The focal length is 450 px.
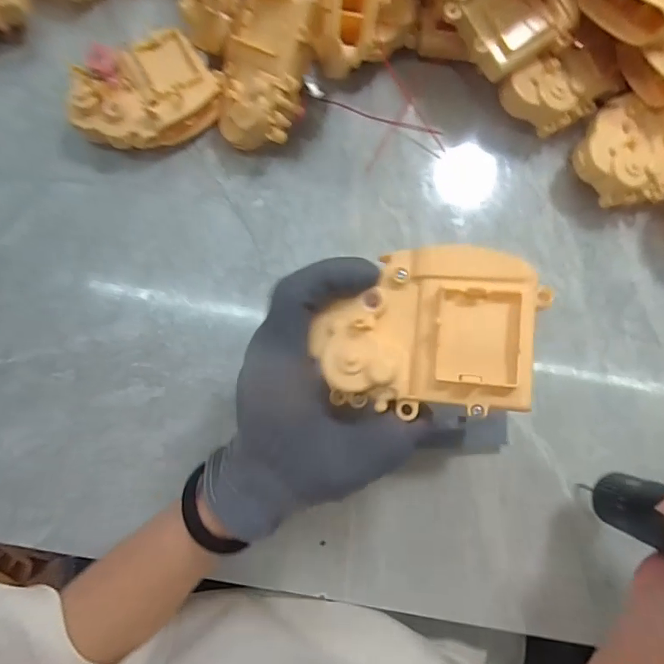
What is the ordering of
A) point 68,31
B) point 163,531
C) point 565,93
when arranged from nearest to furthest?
point 163,531 < point 565,93 < point 68,31

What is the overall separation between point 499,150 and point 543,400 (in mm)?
190

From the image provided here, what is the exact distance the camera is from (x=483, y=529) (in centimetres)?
31.5

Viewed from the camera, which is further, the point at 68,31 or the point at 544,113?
the point at 68,31

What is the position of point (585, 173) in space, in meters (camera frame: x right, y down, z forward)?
(0.176, -0.111, 0.312)

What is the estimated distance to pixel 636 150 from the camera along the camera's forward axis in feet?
1.008

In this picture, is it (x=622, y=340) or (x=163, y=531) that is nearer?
(x=163, y=531)

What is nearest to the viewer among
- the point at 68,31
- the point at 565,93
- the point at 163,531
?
the point at 163,531

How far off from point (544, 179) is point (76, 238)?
34.9 cm

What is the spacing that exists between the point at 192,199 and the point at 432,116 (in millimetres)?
194

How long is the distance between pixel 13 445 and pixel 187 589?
0.169 metres

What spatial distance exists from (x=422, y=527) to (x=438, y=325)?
18.9cm

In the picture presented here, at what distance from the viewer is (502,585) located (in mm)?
312

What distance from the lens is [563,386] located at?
0.326m

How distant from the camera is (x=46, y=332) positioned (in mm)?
318

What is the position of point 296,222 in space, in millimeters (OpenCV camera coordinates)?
(-27, -81, 332)

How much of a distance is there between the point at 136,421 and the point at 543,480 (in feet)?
0.955

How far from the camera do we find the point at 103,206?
0.334 metres

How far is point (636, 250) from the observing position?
33.6cm

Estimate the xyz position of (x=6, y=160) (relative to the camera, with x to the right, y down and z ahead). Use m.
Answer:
(-0.244, -0.129, 0.336)

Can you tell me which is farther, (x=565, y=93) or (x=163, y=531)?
(x=565, y=93)

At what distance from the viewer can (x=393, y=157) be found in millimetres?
338

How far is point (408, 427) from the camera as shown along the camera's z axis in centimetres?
19.1
